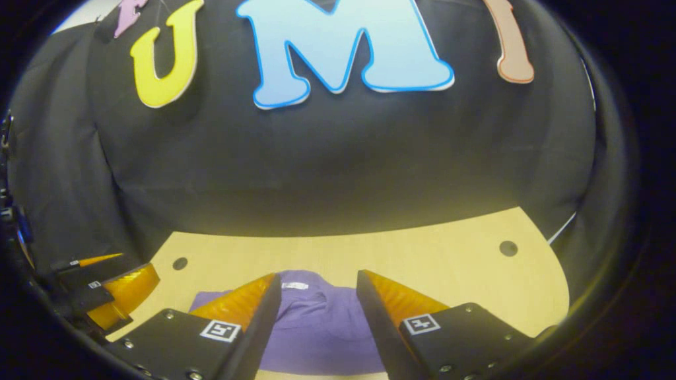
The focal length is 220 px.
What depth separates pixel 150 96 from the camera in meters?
0.324

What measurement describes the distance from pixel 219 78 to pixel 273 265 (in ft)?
1.603

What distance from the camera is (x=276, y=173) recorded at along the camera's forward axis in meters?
0.443

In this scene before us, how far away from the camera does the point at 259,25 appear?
25.5 cm

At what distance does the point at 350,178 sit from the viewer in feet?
1.451

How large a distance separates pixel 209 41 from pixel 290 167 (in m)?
0.368

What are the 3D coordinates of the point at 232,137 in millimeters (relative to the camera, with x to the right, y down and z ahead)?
(-220, -125, 395)

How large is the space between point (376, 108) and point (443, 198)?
11.53 inches

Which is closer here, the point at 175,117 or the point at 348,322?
the point at 348,322

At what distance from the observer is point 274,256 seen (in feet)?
1.590

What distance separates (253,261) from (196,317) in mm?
456

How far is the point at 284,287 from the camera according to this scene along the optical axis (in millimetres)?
385

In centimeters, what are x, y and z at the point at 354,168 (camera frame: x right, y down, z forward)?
(3.5, -4.9, 42.8)

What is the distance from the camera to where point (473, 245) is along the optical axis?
0.422 meters

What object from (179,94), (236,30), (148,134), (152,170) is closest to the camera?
(236,30)

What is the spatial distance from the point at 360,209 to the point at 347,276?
178 millimetres

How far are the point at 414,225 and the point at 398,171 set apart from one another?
197mm

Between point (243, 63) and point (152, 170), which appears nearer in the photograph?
point (243, 63)

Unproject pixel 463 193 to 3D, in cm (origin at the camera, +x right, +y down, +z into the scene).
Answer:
(31.4, 1.4, 46.3)

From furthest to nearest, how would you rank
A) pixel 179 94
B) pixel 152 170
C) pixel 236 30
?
pixel 152 170, pixel 179 94, pixel 236 30

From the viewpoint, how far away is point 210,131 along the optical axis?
1.270 ft

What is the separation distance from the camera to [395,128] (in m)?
0.370
